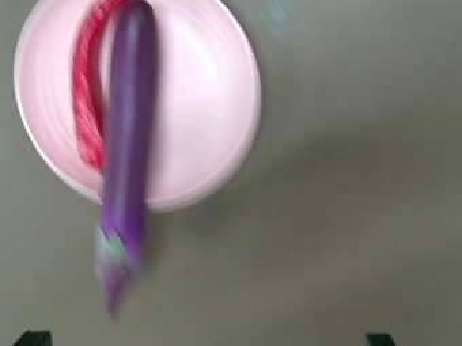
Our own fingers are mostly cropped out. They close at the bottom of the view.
Prompt: quick check: the eggplant near x=128, y=120 left or right of the tool tip
Response: left

Prompt: quick check: the pink plate near x=207, y=113 left or right of the tool tip
Response: left

Prompt: In the wrist camera image, does the gripper need to move up or down to point straight at the pink plate near x=207, y=113?
Response: up

Prompt: How big a vertical shift, in the gripper's frame, aims the gripper at the eggplant near x=128, y=120? Give it in m.
Response: up 0.060 metres

